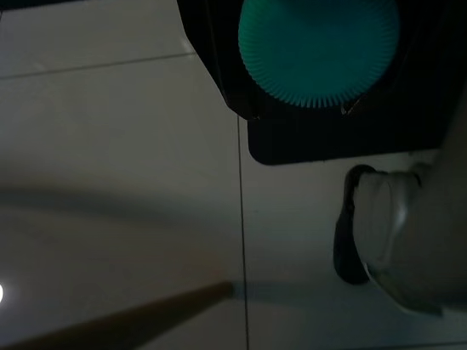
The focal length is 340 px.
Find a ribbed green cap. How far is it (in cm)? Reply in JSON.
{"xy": [319, 23], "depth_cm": 6.7}
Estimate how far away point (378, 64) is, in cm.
7.3
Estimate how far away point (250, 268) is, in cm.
58.3
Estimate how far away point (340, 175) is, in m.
0.61
